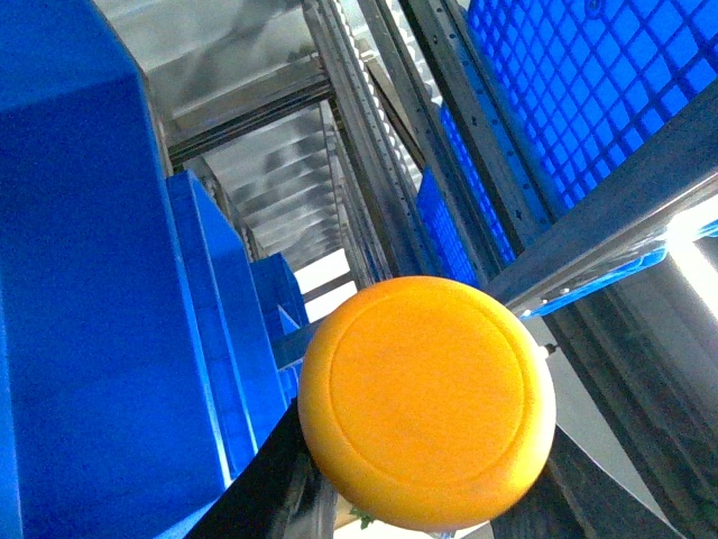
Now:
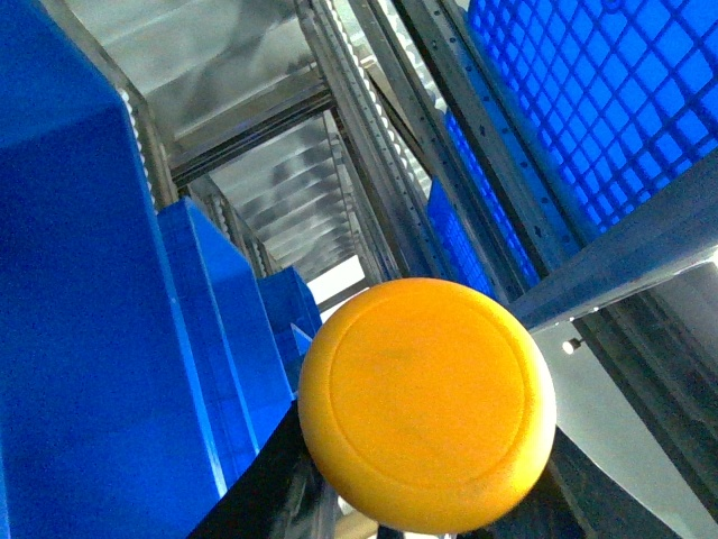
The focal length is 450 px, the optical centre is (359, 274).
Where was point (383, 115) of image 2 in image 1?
[379, 107]
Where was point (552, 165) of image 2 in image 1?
[535, 156]
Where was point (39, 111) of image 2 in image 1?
[58, 73]
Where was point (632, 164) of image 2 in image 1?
[603, 155]
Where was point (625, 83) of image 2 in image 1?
[602, 81]
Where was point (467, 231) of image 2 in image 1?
[454, 219]
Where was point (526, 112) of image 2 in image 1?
[515, 107]
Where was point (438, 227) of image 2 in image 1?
[426, 218]
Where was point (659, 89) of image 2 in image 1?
[628, 87]
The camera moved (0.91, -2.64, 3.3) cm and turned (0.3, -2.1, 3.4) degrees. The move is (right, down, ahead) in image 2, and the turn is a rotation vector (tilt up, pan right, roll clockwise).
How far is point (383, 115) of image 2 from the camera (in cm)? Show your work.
Same point in image 1: (379, 107)
Lens distortion: small
Without the rotation = (379, 107) rotated by (-0.3, 2.1, -3.4) degrees = (386, 108)
Disparity in y = 108 − 115 = -7 px, too small to triangulate
Depth by eye ≈ 95.8 cm
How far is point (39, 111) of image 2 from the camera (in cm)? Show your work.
Same point in image 1: (58, 73)
Lens distortion: small
Without the rotation = (58, 73) rotated by (-0.3, 2.1, -3.4) degrees = (71, 98)
Disparity in x = 71 − 39 = 32 px
Pixels from centre = 71 − 359 = -288 px
Depth = (focal length × move right − pixels from centre × move ahead) ÷ disparity = (450 × 0.91 − (-288) × 3.3) ÷ 32 = (409.5 − (-950.4)) ÷ 32 = 1359.9 ÷ 32 = 42.5 cm
